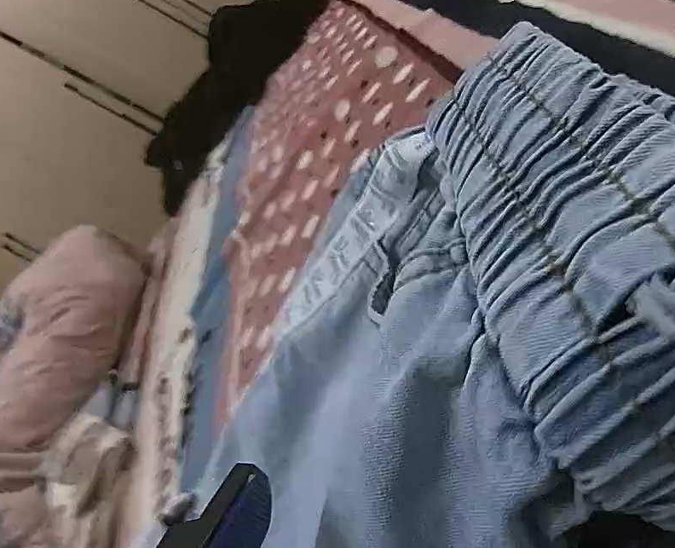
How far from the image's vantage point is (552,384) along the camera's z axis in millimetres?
76

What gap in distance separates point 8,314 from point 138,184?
1.169 meters

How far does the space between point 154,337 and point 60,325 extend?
35.2cm

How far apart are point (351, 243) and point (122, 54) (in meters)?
2.020

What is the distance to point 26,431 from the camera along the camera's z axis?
0.808 m

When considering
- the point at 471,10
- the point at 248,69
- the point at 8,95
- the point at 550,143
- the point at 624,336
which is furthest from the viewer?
the point at 8,95

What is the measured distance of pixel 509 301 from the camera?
0.089 m

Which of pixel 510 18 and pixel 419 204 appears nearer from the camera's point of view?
pixel 419 204

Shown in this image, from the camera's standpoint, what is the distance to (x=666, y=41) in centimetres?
16.0

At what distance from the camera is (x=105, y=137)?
1976 millimetres

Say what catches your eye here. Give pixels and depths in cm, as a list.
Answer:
- elastic waistband (598,234): 7.8 cm

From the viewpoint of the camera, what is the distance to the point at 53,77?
5.864 feet

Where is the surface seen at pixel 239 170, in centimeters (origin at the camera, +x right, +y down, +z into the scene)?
(-14.1, -14.8, 73.4)

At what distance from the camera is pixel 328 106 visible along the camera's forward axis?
479mm

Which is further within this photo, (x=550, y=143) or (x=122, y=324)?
(x=122, y=324)

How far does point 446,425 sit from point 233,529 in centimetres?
4.7

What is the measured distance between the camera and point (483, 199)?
0.106 meters

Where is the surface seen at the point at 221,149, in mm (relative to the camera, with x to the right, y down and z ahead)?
(-239, -253, 1031)
